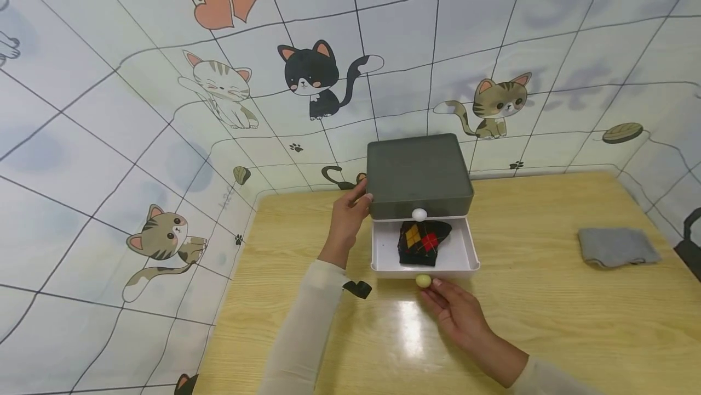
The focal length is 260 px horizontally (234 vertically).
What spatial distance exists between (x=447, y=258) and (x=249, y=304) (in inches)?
18.88

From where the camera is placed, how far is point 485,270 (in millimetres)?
581

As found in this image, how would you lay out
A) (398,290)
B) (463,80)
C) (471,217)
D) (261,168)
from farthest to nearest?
(261,168)
(471,217)
(398,290)
(463,80)

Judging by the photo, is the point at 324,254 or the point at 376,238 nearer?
the point at 324,254

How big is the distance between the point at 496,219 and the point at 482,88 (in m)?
0.336

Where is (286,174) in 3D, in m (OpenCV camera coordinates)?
(-0.175, -0.078, 0.764)

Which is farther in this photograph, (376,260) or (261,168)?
(261,168)

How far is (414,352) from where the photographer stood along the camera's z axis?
511 mm

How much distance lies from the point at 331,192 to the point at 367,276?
0.332 metres

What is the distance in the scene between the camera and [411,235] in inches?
21.57

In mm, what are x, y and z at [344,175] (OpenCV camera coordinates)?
(-7, -73, 748)

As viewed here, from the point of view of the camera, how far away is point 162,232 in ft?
1.633

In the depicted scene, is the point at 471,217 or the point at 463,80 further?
the point at 471,217

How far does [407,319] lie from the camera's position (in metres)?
0.548

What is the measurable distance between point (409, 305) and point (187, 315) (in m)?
0.467

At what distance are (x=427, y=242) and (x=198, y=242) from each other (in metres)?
0.498

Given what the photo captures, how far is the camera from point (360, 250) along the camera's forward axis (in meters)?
0.689

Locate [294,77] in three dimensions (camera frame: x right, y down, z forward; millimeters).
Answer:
(-100, -258, 497)

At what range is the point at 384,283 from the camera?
60.0cm

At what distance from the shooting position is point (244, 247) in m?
0.745

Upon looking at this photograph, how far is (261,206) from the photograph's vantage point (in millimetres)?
827

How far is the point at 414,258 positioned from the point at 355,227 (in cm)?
15.8

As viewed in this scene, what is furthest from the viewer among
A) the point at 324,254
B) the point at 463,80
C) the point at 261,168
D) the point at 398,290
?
the point at 261,168
